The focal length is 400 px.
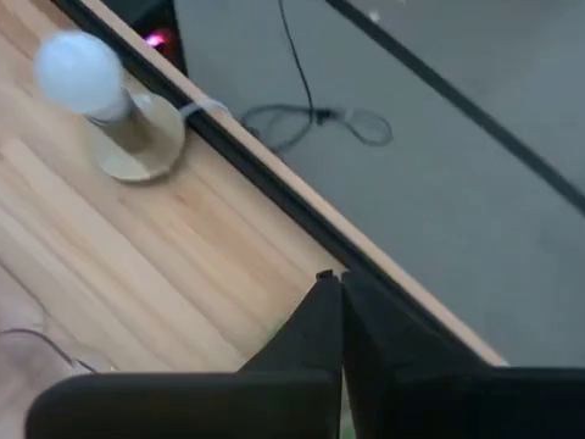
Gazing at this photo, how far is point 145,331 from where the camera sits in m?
0.377

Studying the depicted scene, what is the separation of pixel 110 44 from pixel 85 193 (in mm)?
177

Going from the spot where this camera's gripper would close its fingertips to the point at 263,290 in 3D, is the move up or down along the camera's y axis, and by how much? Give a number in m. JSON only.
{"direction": "down", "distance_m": 0.053}

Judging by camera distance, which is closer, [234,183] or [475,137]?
[234,183]

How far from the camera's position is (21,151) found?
0.416 m

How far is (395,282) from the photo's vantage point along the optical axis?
1.333 feet

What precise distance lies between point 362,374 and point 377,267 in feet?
1.109

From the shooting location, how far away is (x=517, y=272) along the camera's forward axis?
1.293m

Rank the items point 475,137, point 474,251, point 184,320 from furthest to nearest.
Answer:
point 475,137 > point 474,251 > point 184,320

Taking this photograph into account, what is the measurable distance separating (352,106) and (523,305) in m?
0.890

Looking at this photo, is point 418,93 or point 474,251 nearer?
point 474,251

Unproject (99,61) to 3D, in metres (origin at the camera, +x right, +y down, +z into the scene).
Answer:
(-0.141, -0.115, 0.291)

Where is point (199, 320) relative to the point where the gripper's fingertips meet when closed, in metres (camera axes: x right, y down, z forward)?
(-0.104, 0.079, 0.277)

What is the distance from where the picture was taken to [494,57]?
153.0cm

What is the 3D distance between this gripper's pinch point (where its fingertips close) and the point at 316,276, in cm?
30.0

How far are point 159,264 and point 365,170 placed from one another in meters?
1.057

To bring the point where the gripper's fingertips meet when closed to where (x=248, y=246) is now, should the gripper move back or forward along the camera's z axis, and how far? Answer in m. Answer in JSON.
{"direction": "forward", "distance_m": 0.304}

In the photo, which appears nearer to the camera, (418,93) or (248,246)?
(248,246)

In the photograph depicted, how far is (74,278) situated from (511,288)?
1.301m

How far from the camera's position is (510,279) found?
1283 mm

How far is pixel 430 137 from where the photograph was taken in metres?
1.412

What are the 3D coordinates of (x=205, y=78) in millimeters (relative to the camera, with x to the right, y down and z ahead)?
(-308, -499, 1410)

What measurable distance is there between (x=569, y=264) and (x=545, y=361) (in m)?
0.348

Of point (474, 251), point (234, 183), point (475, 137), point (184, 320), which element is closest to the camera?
point (184, 320)

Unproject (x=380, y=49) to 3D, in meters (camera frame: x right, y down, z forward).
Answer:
(0.339, -0.651, 1.503)

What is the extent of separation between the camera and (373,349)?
7.1cm

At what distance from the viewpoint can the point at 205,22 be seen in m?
1.474
